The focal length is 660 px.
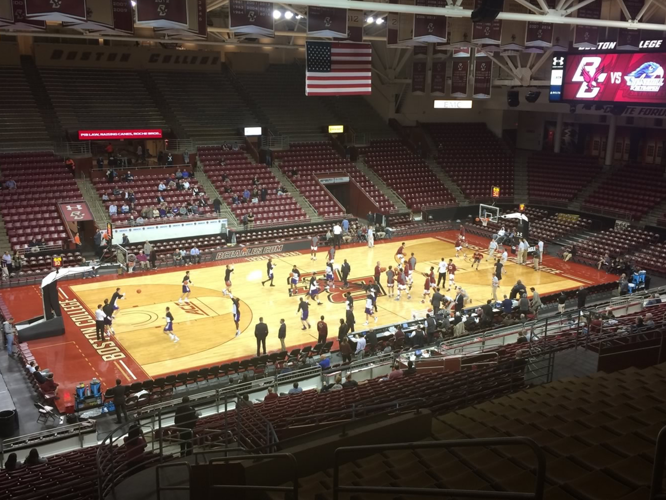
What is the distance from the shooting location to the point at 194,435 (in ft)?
39.5

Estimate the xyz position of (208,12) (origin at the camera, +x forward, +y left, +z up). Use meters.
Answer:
(35.46, 6.76, 12.87)

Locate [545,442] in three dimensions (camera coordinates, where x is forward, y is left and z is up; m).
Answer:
(6.76, -2.18, -1.97)

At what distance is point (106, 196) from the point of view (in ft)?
104

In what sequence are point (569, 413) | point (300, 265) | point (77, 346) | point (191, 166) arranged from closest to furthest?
point (569, 413), point (77, 346), point (300, 265), point (191, 166)

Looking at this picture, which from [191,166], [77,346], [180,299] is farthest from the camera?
[191,166]

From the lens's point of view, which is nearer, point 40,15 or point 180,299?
point 40,15

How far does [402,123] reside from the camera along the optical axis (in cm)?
4523

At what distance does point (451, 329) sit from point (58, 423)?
11.2 m

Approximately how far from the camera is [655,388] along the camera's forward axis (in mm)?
9318

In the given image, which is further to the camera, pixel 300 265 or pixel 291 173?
pixel 291 173

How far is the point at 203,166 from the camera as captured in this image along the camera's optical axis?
35902 millimetres

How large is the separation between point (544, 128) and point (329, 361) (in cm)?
3182

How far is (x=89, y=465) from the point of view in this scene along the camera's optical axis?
11.4 m

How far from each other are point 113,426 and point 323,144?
28.4m

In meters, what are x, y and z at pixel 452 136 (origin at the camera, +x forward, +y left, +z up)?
(44.84, -8.12, 7.73)

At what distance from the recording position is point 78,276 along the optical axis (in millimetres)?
27481

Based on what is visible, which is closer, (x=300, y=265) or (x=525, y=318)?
(x=525, y=318)

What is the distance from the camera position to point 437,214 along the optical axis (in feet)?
127

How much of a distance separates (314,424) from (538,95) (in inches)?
1363

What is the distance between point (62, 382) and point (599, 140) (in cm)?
3519

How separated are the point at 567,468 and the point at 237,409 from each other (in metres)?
5.87

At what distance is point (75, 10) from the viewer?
13.7 m
